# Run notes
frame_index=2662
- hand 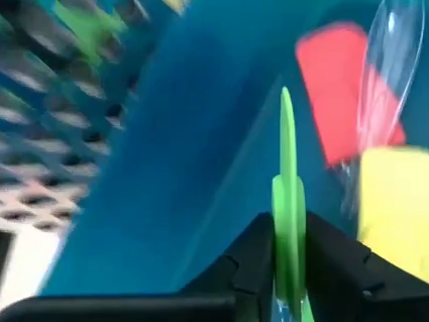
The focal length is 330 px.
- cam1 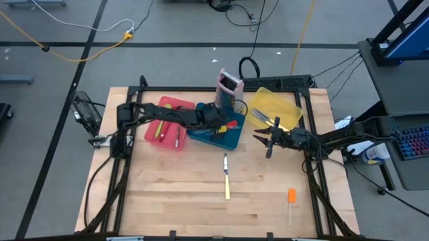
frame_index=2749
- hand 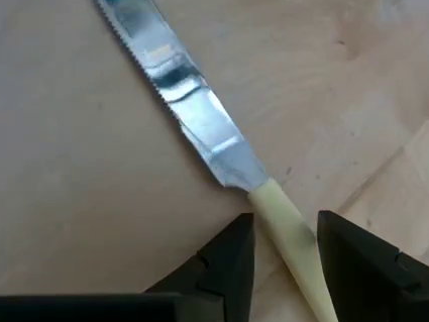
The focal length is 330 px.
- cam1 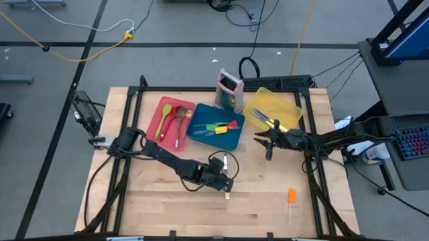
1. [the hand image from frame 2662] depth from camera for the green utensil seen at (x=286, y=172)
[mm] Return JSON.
{"estimate_mm": 98}
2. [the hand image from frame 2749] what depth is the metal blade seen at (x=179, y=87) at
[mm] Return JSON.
{"estimate_mm": 103}
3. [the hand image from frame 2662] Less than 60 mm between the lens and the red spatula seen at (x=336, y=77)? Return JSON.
{"estimate": false}
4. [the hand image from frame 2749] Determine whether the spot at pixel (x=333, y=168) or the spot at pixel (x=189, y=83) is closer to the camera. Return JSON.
{"estimate": "spot at pixel (x=189, y=83)"}
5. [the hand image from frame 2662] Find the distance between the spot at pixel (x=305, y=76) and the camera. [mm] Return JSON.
{"estimate_mm": 141}
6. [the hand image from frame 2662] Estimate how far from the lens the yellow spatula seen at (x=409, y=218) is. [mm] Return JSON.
{"estimate_mm": 103}
